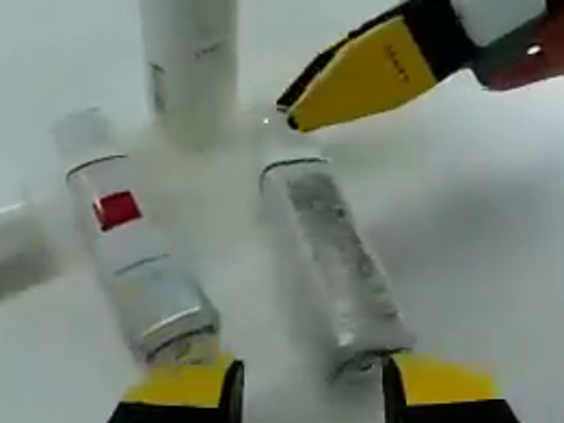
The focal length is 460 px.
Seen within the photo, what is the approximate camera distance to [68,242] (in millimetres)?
176

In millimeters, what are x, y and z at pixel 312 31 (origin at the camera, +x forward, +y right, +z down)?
(332, 23, -138)

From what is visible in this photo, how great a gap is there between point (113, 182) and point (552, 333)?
0.181m

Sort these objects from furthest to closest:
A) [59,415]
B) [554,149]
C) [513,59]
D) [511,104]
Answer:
[511,104] > [554,149] > [513,59] > [59,415]

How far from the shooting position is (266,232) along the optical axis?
18.9 centimetres

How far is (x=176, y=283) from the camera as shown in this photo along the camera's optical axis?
135 mm

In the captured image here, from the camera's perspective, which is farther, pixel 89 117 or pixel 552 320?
pixel 89 117

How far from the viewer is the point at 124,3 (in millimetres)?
354

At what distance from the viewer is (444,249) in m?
0.188

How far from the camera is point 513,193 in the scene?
215 millimetres

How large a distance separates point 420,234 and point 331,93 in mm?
79

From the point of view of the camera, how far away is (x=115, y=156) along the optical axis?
0.172 metres

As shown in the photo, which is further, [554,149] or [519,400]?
[554,149]

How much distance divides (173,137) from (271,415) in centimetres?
14.1

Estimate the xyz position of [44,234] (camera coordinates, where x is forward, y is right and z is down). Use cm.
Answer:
(17.7, -10.2, 1.2)

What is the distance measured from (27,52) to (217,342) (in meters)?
0.269

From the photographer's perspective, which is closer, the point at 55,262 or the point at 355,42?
the point at 355,42

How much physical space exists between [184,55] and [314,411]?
0.149 m

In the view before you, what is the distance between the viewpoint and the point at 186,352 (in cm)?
13.2

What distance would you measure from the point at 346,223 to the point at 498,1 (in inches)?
3.68

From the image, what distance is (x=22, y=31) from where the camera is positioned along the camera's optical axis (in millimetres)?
311

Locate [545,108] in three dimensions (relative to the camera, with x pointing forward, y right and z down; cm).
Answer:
(28.0, 18.7, -6.8)

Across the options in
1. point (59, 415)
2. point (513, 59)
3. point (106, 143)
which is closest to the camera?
point (59, 415)
